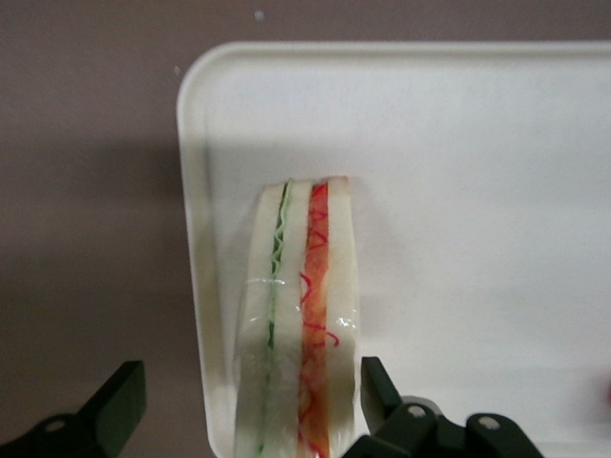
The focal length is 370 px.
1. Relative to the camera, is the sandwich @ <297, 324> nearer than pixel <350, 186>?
Yes
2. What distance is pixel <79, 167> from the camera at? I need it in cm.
20.6cm
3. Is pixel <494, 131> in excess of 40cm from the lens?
No
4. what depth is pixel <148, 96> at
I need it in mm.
195mm
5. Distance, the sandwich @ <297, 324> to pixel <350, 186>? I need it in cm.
9.0cm
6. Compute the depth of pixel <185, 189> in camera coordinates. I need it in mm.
206mm
